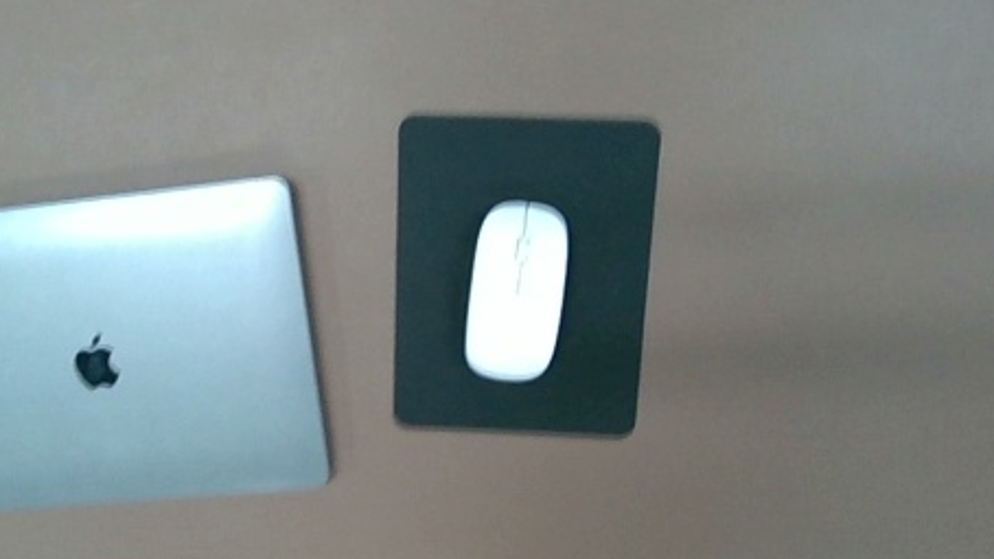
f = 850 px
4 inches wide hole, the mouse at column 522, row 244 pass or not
Yes.

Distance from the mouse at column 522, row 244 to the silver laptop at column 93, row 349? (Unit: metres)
~0.299 metres.

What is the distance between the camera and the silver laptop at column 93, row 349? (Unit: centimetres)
~58.1 centimetres.

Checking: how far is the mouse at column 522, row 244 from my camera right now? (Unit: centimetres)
~53.2 centimetres.

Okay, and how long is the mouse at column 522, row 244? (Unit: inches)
~4.5 inches.

